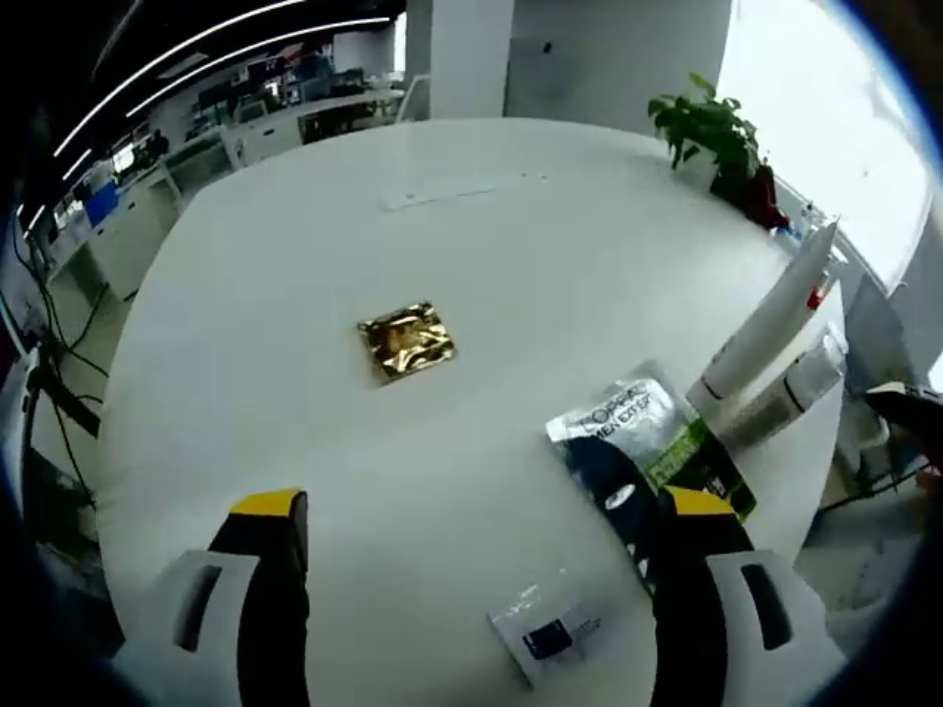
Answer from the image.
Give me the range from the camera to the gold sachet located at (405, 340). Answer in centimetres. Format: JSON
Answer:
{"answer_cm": 22.9}
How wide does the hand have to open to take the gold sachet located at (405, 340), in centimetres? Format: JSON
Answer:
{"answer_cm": 6.1}
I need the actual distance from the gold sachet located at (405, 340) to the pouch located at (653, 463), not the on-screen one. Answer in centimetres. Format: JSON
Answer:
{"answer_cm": 19.7}
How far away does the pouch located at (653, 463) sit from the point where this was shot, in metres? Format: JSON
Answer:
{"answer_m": 0.175}
